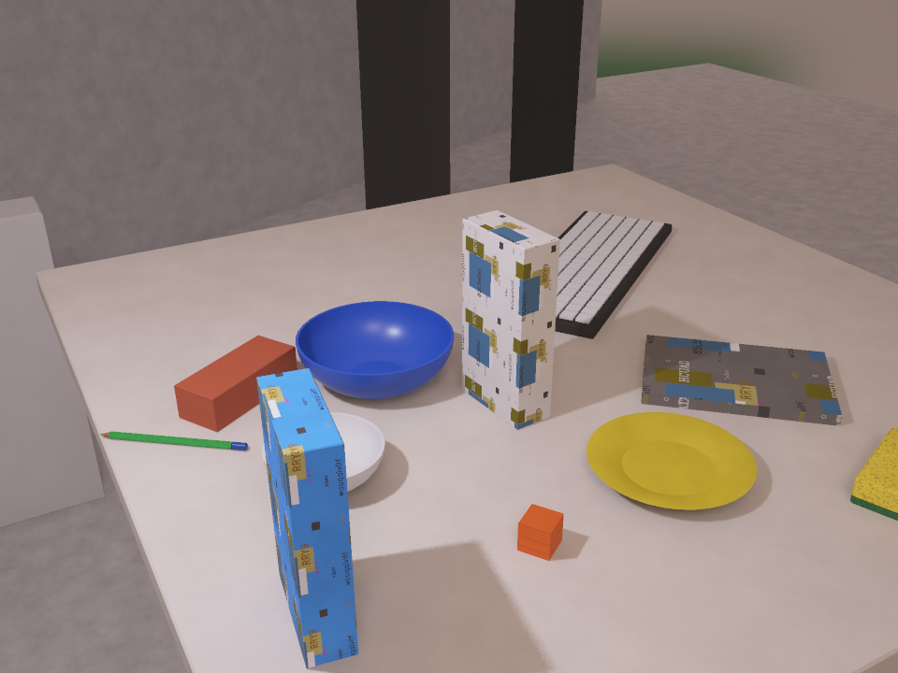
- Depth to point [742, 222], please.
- 1.349 m
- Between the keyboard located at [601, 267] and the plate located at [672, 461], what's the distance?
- 0.400 m
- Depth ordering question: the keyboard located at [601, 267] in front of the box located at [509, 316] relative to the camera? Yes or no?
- no
